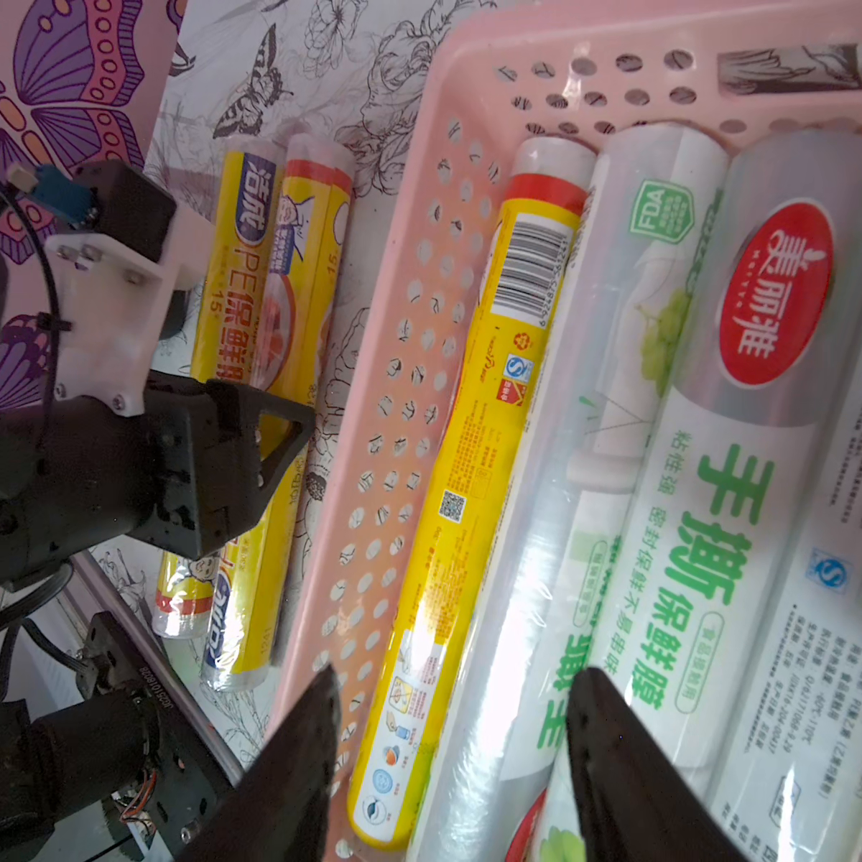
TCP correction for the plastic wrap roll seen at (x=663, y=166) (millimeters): 69 to the right, then 87 up
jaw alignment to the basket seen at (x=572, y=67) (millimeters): 37 to the right, then 115 up
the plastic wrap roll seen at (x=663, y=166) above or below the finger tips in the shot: above
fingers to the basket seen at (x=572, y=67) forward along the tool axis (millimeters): 132
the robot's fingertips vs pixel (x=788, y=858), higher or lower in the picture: higher
